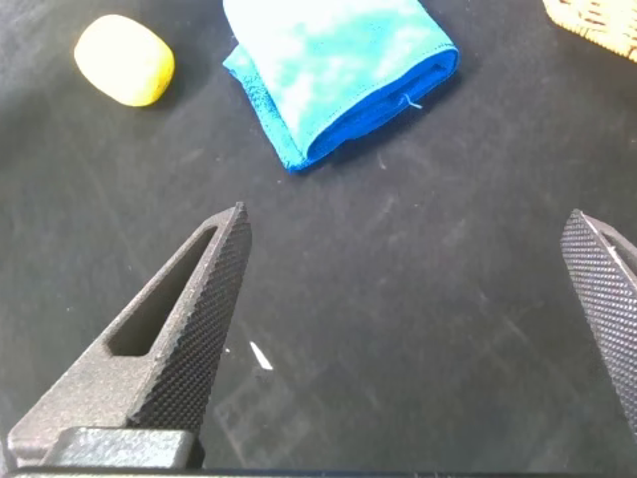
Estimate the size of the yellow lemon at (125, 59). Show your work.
Physical size ≈ 7.3 cm
Opposite edges: (84, 33), (165, 86)
Size in the image = √((165 − 84)² + (86 − 33)²) = 97 px
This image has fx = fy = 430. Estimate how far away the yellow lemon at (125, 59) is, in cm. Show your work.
Distance from the camera = focal length × physical size / size in the image = 430 × 7.3 / 97 = 32.4 cm
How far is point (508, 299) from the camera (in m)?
0.218
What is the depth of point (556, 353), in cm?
20.3
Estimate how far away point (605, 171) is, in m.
0.221
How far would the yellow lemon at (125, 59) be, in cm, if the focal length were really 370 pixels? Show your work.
Distance from the camera = focal length × physical size / size in the image = 370 × 7.3 / 97 = 27.8 cm
